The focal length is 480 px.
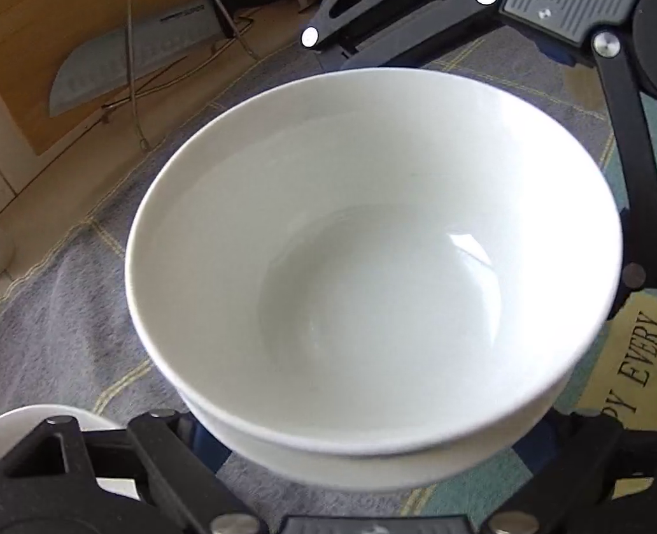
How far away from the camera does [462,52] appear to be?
0.381 meters

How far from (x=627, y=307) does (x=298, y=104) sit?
0.183 metres

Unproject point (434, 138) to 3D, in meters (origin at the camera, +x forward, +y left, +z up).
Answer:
(0.128, -0.029, 0.036)

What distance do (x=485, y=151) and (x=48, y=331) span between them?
0.255 m

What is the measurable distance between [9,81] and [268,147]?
27.4 centimetres

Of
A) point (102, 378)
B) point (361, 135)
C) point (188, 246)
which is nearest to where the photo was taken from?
point (188, 246)

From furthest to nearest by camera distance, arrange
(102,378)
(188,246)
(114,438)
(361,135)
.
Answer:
(102,378), (361,135), (188,246), (114,438)

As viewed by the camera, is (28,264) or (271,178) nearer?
(271,178)

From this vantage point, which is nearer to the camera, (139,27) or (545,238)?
(545,238)

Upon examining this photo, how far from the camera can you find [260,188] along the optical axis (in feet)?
0.419

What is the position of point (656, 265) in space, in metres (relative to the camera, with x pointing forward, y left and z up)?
(0.099, -0.082, 0.001)

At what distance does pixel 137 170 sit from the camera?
1.100ft

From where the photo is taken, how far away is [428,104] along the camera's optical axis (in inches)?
4.87

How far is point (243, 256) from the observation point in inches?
4.91

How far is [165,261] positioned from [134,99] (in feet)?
0.986

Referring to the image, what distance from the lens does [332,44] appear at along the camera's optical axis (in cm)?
16.0

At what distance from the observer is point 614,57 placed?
0.315 ft

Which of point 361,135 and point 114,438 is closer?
point 114,438

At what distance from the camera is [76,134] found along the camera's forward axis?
393 millimetres

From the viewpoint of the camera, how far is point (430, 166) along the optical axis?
131mm

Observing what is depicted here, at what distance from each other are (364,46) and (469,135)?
5.7cm

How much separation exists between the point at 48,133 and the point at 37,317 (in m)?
0.136

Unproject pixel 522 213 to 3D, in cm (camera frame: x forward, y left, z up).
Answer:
(11.5, -5.0, 1.4)
